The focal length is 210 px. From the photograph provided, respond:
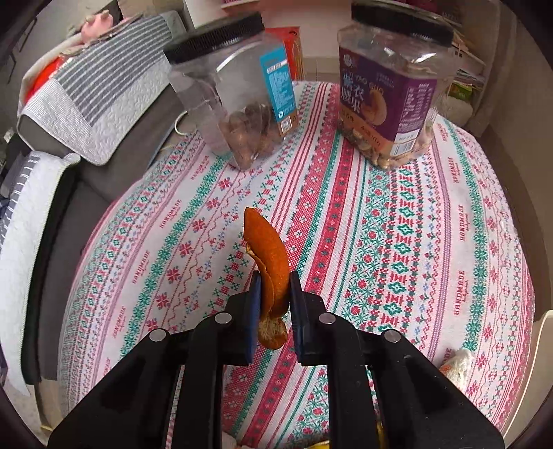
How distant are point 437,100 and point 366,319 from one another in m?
0.21

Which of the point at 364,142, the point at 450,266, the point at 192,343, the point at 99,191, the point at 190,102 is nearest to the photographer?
the point at 192,343

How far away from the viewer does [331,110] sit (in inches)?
10.01

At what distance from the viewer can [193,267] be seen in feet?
0.61

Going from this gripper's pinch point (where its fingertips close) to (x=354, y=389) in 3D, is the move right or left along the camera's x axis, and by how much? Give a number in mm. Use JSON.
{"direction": "right", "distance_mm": 19}

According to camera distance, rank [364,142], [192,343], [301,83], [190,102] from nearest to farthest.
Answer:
[192,343] → [190,102] → [364,142] → [301,83]

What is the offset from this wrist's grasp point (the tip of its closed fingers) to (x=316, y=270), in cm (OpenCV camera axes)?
(3.1, 0.0, 4.1)

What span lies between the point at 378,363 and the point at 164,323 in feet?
0.60

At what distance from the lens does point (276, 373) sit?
0.444ft

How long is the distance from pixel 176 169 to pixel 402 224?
0.29 meters

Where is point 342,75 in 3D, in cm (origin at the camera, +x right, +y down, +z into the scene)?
(6.6, -15.1, 16.7)

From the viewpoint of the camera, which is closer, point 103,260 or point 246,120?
point 246,120

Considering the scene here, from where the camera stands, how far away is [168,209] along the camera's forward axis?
0.23 meters

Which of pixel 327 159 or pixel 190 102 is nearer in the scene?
pixel 190 102

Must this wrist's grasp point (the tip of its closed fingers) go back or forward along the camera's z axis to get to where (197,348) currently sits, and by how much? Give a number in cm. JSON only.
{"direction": "back", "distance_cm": 7.1}

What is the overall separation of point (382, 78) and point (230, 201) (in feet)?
0.61

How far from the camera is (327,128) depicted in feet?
0.79

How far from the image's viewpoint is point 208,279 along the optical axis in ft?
0.58

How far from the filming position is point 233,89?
151 millimetres

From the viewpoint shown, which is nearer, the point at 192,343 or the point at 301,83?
the point at 192,343

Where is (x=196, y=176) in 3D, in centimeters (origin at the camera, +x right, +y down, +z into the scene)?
(-10.1, -6.2, 25.0)

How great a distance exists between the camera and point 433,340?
122 mm

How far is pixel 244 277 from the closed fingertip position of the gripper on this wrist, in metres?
0.06

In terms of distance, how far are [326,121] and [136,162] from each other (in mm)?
618

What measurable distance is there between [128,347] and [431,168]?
1.283ft

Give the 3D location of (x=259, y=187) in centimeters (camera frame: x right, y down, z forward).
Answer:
(-1.8, -4.0, 21.6)

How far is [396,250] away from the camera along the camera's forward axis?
0.17 m
